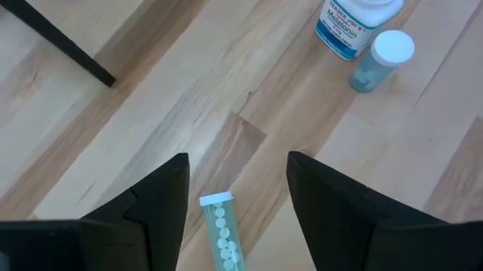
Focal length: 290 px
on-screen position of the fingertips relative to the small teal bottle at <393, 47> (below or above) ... below
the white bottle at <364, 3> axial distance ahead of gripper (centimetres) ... 11.9
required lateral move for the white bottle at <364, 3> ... right
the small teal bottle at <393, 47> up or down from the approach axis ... up
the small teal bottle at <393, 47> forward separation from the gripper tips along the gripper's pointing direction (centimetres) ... 10.7
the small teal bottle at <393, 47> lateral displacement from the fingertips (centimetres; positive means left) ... -11.8
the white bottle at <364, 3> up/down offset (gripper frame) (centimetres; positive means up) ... 6.2
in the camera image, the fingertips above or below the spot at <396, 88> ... below
